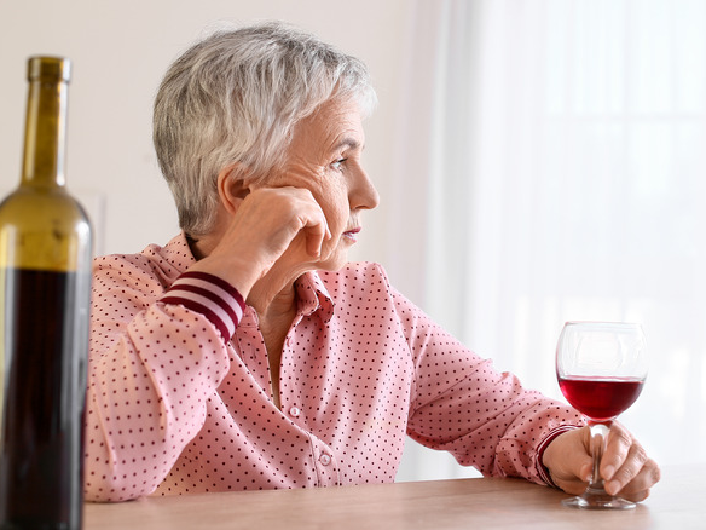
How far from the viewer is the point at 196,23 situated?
13.0 feet

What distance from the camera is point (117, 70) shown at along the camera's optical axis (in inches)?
158

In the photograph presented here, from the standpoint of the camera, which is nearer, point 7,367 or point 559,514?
point 7,367

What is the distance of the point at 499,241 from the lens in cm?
357

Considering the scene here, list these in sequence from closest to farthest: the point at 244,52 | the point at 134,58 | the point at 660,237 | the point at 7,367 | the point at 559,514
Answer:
the point at 7,367 < the point at 559,514 < the point at 244,52 < the point at 660,237 < the point at 134,58

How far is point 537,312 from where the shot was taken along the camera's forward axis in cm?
350

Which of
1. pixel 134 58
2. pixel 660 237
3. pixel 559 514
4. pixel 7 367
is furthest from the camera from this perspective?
pixel 134 58

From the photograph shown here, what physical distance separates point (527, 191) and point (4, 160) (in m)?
2.22

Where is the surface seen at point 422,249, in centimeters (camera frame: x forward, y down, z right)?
(362, -6, 26)

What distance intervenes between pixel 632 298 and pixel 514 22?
1074mm

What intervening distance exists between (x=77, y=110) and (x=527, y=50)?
72.2 inches

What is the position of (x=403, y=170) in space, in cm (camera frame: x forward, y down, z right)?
(365, -35, 19)

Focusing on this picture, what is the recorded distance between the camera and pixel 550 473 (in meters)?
1.35

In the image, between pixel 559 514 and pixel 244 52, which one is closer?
pixel 559 514

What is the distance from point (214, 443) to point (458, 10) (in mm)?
2529

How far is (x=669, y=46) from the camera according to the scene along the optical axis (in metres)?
3.32

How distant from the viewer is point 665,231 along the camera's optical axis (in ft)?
10.9

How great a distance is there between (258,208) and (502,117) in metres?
2.45

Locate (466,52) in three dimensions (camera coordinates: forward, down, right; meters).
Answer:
(3.59, -0.77, 0.41)

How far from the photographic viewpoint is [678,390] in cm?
329

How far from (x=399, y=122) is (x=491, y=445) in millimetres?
2167

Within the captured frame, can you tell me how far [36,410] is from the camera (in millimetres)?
651

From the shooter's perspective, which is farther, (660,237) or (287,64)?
(660,237)
